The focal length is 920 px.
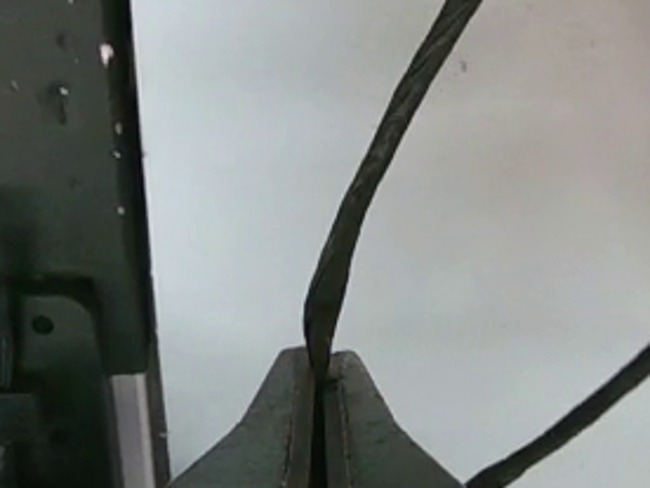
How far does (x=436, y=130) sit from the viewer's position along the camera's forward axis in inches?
9.87

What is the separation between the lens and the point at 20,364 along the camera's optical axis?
27.8cm

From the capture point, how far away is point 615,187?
0.261 meters

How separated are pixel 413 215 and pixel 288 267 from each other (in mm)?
39

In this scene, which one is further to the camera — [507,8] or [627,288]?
[627,288]

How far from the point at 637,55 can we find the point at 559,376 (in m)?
0.103

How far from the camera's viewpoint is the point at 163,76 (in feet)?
0.788

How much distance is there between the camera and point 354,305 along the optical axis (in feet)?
0.903

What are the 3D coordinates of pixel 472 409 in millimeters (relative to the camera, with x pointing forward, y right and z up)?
(295, 47, -53)

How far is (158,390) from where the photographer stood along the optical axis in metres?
0.285

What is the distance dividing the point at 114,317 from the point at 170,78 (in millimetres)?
74

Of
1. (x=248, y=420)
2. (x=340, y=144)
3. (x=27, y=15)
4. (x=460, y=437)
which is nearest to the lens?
(x=248, y=420)

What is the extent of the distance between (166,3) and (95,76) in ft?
0.086

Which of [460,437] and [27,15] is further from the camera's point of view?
[460,437]

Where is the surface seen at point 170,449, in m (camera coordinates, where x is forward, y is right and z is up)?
(0.297, -0.050, -0.066)

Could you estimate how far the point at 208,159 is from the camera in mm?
251

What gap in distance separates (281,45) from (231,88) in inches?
0.68

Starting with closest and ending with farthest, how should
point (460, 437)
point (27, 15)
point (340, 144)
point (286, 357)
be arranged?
point (286, 357), point (27, 15), point (340, 144), point (460, 437)

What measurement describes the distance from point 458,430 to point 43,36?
174 mm

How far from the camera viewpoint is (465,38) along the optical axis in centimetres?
24.0

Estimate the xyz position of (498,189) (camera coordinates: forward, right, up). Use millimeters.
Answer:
(260, 49, 15)

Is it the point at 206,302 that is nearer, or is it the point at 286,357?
the point at 286,357

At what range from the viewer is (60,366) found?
0.915 feet
